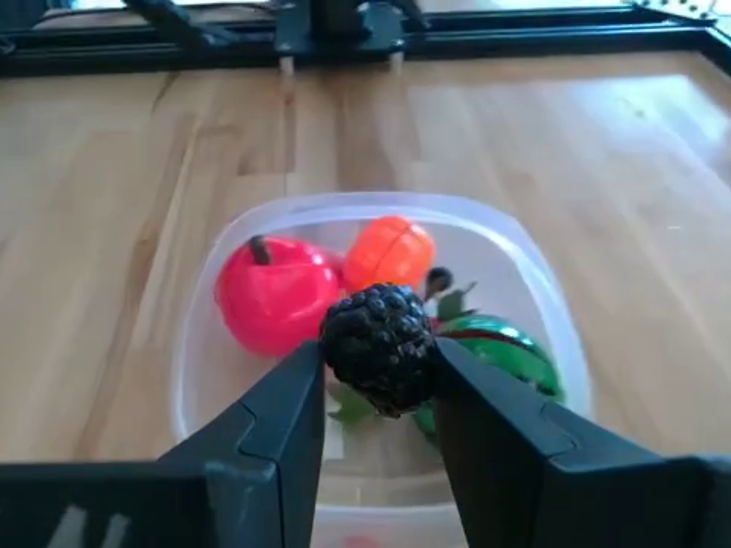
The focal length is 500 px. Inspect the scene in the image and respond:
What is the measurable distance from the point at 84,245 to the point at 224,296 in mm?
154

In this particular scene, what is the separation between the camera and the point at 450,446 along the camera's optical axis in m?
0.092

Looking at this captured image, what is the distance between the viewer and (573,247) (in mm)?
323

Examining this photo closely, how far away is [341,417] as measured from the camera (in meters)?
0.232

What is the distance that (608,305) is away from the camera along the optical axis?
29.1 cm

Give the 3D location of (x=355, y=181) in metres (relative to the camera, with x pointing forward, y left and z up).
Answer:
(0.363, 0.008, 0.067)

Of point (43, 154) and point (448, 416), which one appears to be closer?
point (448, 416)

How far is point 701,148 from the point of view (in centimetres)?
40.9

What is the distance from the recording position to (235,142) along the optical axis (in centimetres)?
39.7

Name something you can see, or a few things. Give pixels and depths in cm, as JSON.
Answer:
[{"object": "dark blackberry", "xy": [379, 341], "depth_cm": 10.2}, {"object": "red apple", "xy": [274, 289], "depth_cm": 21.2}]

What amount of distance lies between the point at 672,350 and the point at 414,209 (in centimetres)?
15.5

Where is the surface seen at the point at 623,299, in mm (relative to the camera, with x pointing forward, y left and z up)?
(294, -149, -15)

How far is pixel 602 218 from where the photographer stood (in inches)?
13.51

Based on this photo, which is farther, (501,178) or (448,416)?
(501,178)

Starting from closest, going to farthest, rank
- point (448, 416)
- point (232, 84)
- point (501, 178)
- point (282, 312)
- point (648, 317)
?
point (448, 416) < point (282, 312) < point (648, 317) < point (501, 178) < point (232, 84)

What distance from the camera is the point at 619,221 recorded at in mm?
343

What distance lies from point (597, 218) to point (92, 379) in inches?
12.84

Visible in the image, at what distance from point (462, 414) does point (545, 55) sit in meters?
0.533
